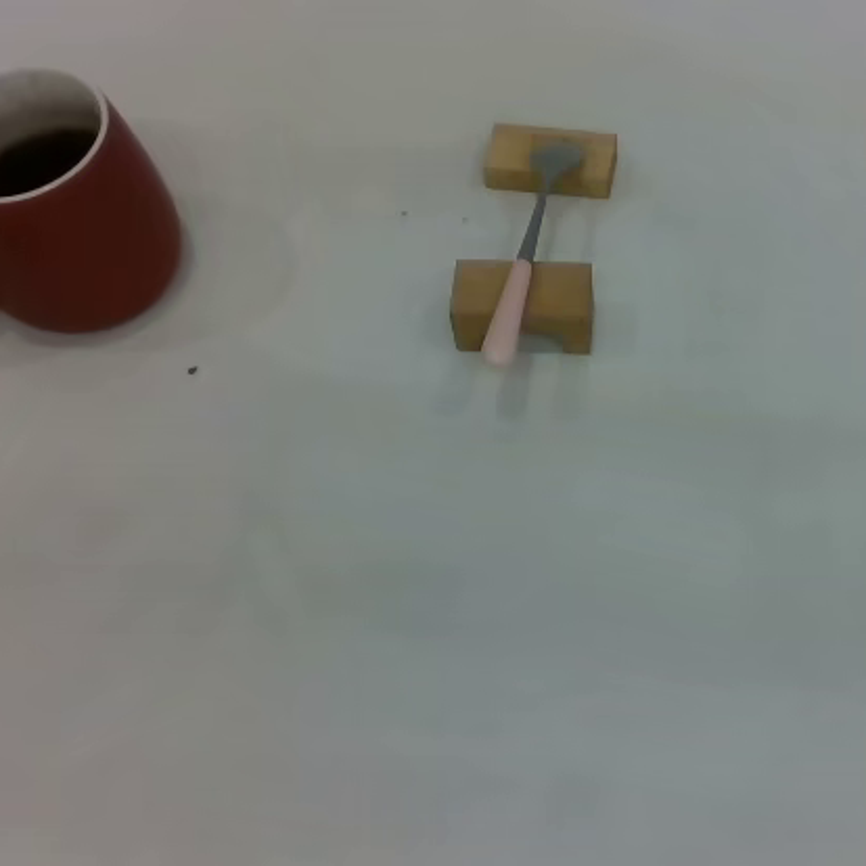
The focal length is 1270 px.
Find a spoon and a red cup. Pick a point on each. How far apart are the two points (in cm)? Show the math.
Spoon: pixel (551, 162), depth ≈ 61.3 cm
Red cup: pixel (78, 252), depth ≈ 53.4 cm
Difference in the image plane ≈ 20.3 cm
Depth difference = 61.3 - 53.4 = 7.9 cm
Distance = √(difference in the image plane² + depth difference²) = √(20.3² + 7.9²) = 21.8 cm
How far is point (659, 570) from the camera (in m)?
0.518
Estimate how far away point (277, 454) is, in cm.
54.7
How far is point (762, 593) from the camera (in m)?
0.513
